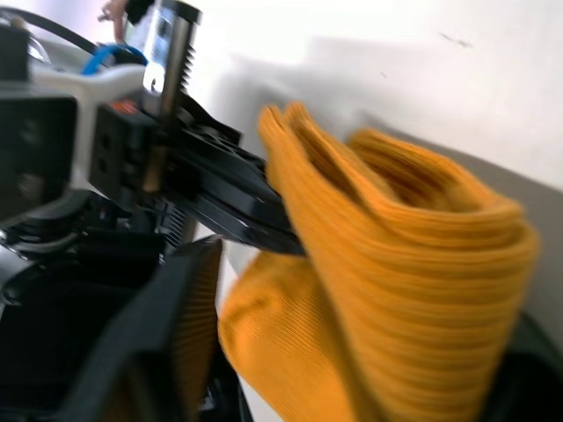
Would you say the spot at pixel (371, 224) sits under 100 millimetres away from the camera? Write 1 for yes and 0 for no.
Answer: 1
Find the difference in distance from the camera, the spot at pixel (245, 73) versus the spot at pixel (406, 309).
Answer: 144 millimetres.
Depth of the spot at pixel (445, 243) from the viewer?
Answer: 64 millimetres.
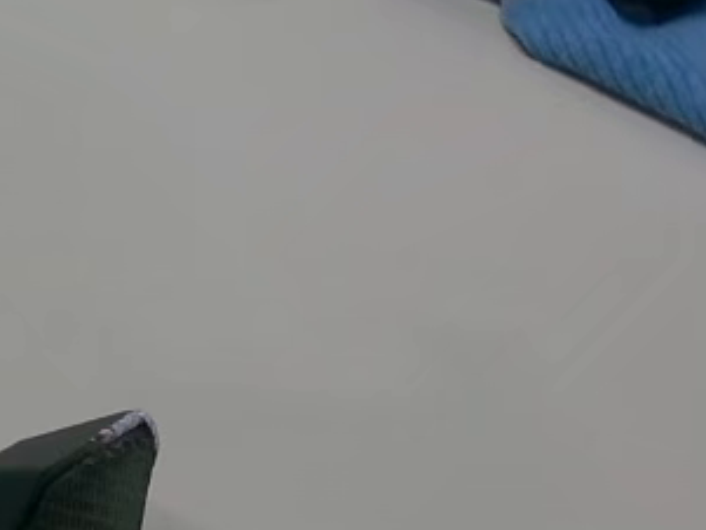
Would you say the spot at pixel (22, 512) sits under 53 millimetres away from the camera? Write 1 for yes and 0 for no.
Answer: 0
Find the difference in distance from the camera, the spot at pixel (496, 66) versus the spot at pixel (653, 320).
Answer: 59 millimetres.
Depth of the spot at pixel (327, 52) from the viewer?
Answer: 224 millimetres.
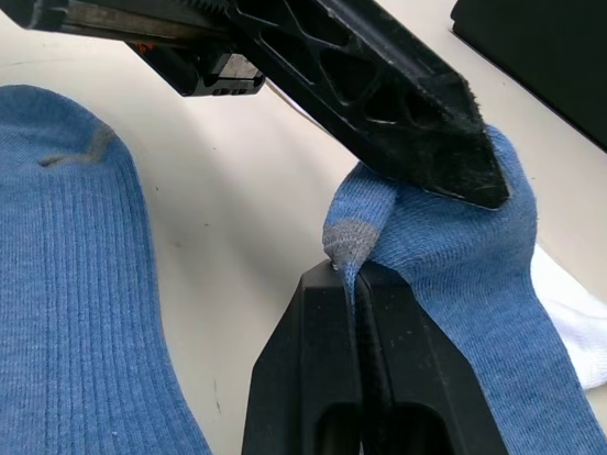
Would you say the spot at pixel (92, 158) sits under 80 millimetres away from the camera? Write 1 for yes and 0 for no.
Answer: 0
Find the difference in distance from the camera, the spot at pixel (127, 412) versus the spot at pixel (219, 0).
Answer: 26 millimetres.
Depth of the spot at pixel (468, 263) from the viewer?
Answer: 103 millimetres.
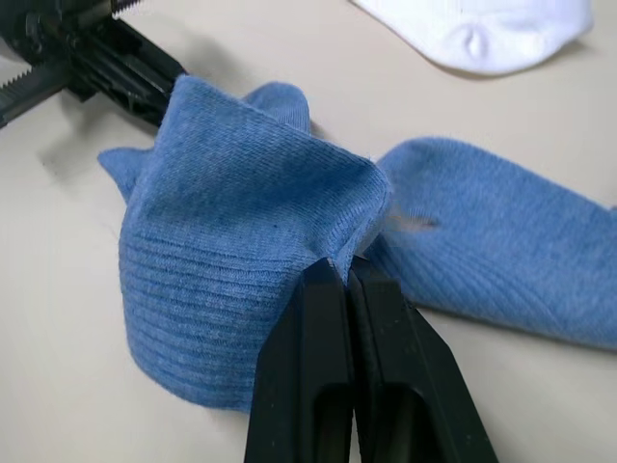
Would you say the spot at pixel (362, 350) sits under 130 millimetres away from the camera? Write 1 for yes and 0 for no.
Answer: 1
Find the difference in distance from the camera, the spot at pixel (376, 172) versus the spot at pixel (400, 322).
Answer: 42 millimetres.
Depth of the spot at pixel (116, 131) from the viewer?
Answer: 197 millimetres.
